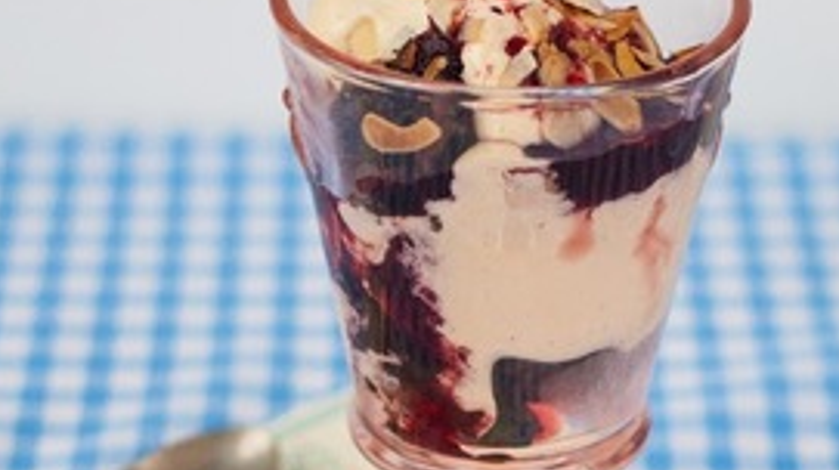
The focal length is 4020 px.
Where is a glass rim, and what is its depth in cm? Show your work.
Pixel: (518, 91)
Opposite edges: (270, 4), (753, 10)
Size in pixels = √((753 − 270)² + (10 − 4)²) = 483 px
Physical size ≈ 8.3 cm
Depth = focal length × physical size / size in pixels = 4020 × 8.3 / 483 = 69.1 cm
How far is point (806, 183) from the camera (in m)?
0.979
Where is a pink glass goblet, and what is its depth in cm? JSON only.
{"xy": [509, 335], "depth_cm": 70.2}
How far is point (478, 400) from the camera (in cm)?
71.5
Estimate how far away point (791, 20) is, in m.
1.011
